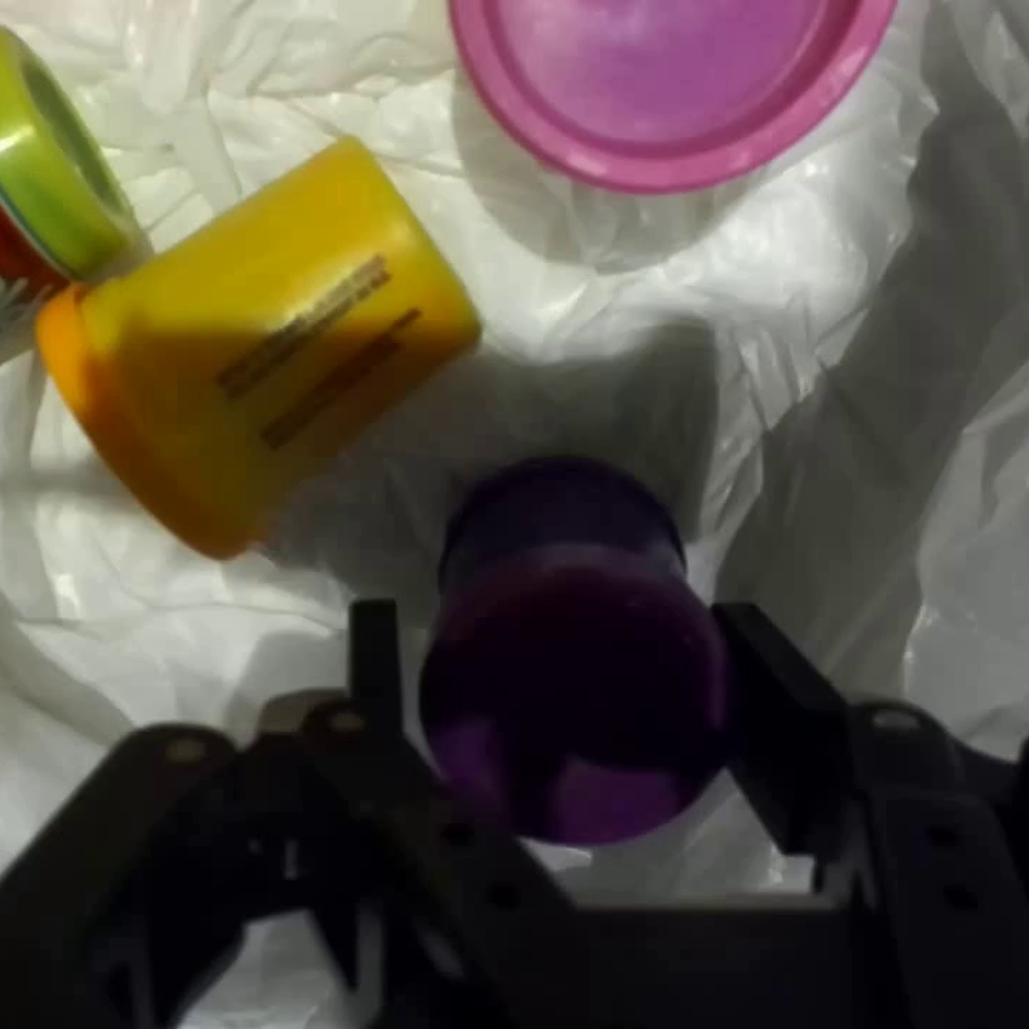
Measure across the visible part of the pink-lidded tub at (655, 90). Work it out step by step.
Real size ≈ 4.2 cm
Opposite edges: (480, 96), (842, 96)
Size in the image = 842 - 480 = 362 px
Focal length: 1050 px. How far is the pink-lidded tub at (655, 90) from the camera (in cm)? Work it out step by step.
Distance from the camera = focal length * real size / size in the image = 1050 * 4.2 / 362 = 12.2 cm
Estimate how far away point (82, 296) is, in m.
0.161
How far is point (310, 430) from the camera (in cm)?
15.8
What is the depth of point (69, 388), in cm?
15.2
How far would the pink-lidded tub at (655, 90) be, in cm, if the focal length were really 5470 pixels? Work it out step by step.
Distance from the camera = focal length * real size / size in the image = 5470 * 4.2 / 362 = 63.5 cm
